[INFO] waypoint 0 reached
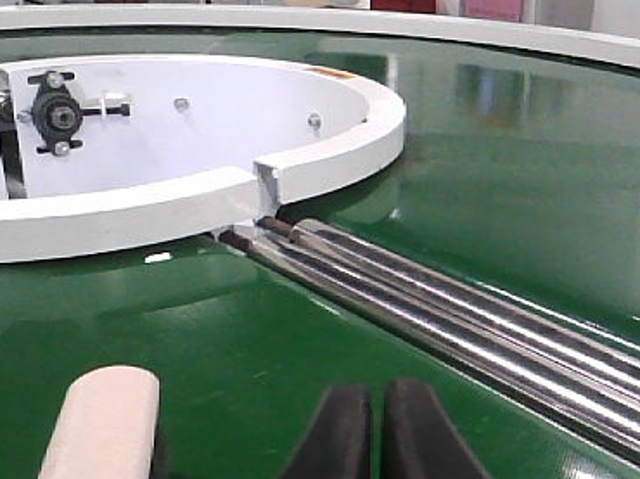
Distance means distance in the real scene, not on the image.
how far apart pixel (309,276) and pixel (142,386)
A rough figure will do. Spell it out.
Ten inches

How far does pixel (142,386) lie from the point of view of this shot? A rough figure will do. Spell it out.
Fourteen inches

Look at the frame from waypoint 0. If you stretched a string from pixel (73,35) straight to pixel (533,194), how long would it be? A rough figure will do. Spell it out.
Forty-two inches

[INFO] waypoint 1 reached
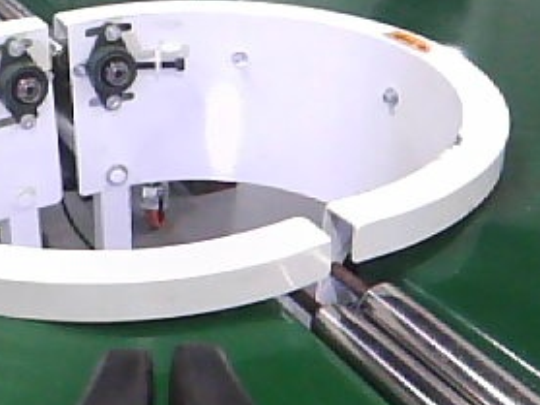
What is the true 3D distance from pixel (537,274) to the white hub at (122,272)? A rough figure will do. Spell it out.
Twelve inches

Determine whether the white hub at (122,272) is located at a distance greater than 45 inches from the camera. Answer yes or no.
No

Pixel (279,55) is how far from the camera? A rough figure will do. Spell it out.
Forty-four inches

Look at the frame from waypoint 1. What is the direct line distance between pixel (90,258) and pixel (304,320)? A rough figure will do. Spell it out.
Six inches

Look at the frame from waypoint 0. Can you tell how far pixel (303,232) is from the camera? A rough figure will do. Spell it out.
Twenty-six inches

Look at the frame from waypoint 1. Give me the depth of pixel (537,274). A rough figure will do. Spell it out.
Twenty-eight inches

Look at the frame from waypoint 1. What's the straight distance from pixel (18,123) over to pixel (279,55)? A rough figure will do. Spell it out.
Twelve inches

